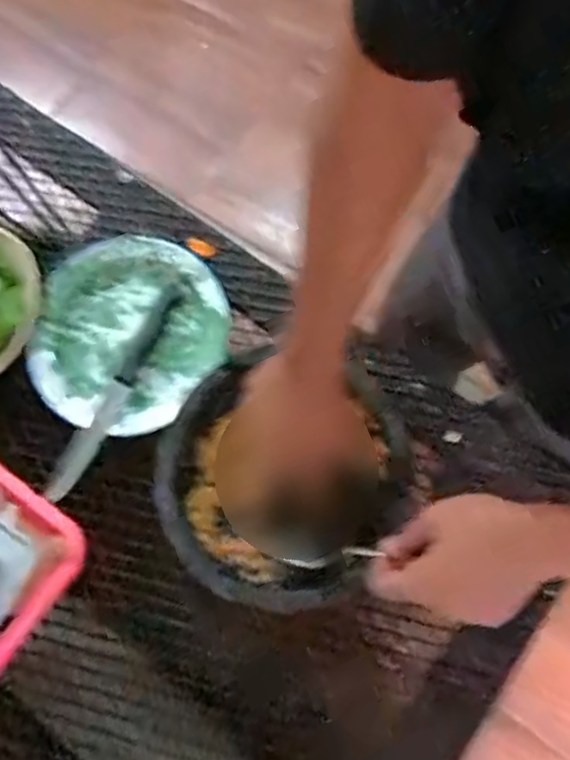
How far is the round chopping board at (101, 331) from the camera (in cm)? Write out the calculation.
Edge pixels: (28, 346), (230, 346)
True size across the line of sight ≈ 22.0 cm
Size in the image = 230 − 28 = 202 px
Focal length ≈ 680 px
Distance from the camera = focal length × true size ÷ size in the image = 680 × 22.0 ÷ 202 = 74.1 cm
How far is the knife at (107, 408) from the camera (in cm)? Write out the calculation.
Edge pixels: (179, 289), (51, 501)
True size across the line of sight ≈ 26.5 cm
Size in the image = √((179 − 51)² + (501 − 289)²) = 248 px
Distance from the camera = focal length × true size ÷ size in the image = 680 × 26.5 ÷ 248 = 72.7 cm
